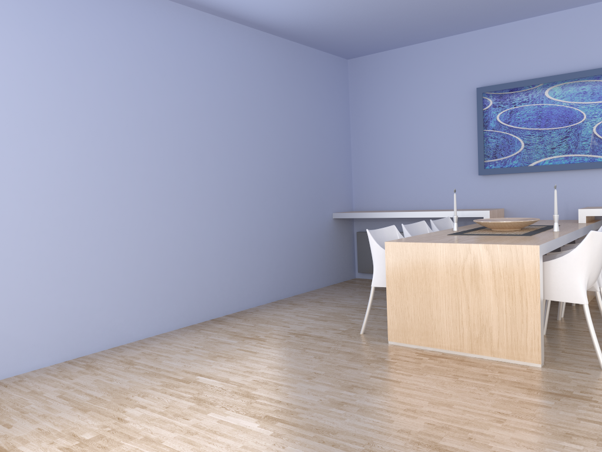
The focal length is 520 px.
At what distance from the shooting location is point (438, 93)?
5717 mm

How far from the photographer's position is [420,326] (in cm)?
350

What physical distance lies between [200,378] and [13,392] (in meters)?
1.07

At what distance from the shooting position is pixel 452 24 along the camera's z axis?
5197 mm

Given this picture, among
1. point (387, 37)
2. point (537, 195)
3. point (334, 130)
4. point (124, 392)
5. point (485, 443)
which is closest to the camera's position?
point (485, 443)

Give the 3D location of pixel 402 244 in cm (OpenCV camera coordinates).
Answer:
(69, 13, 353)

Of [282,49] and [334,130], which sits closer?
[282,49]

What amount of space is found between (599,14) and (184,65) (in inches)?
148

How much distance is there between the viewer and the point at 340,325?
4233 mm

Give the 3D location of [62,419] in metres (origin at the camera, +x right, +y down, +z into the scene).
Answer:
(-1.19, 0.96, 2.60)

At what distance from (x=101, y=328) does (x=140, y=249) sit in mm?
649

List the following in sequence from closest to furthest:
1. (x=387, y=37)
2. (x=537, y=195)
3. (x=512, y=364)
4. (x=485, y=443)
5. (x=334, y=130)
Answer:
1. (x=485, y=443)
2. (x=512, y=364)
3. (x=537, y=195)
4. (x=387, y=37)
5. (x=334, y=130)

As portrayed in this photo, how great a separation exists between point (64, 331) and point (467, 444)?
2705mm

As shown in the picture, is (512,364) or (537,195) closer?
(512,364)

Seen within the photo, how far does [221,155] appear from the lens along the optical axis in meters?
4.72

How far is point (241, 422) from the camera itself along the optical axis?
2.47 m

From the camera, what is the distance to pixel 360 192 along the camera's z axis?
6.42 meters

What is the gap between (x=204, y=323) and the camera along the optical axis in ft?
14.7

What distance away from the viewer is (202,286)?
455 cm

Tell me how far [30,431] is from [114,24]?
9.27ft

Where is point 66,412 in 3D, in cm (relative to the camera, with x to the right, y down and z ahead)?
(-121, 96, 268)

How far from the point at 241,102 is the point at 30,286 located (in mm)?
2492

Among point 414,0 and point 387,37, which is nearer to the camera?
point 414,0
